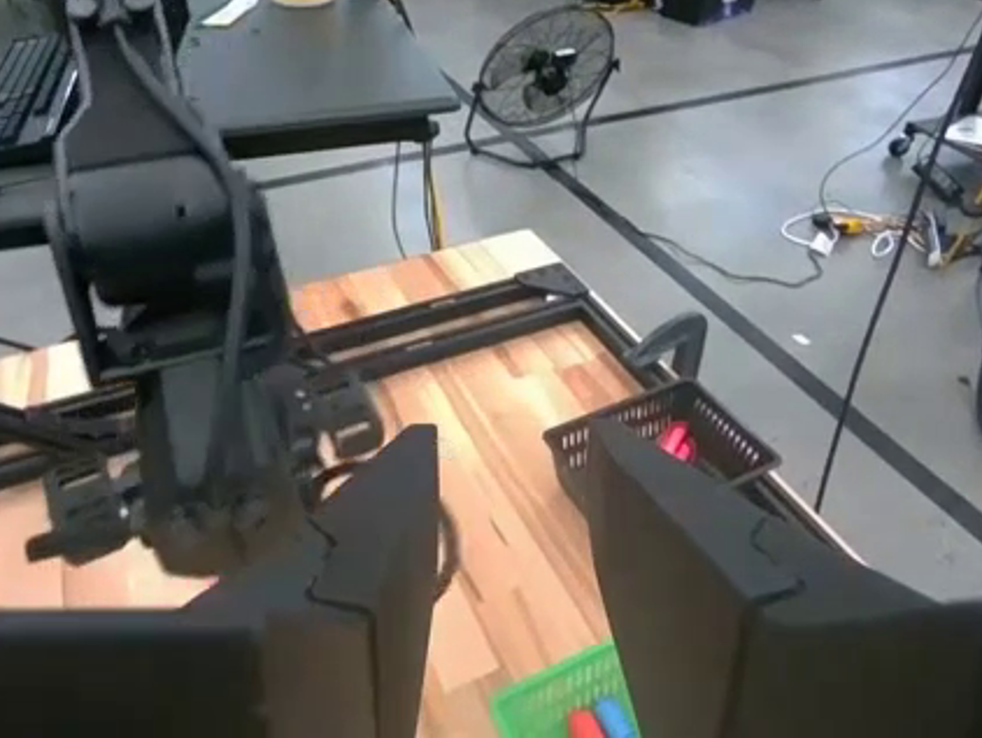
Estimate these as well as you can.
how far forward must the claw go to be level with the green basket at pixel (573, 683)
I need it in centimeters.
Answer:
26.2 cm in the pointing direction.
The green basket: does the gripper go up or down in its camera picture to point straight at it?
Answer:
Move the hand down.
How far left/right must the TCP travel to sit in line with the green basket? I need it in centimeters.
Answer:
Estimate: 6.9 cm to the right.
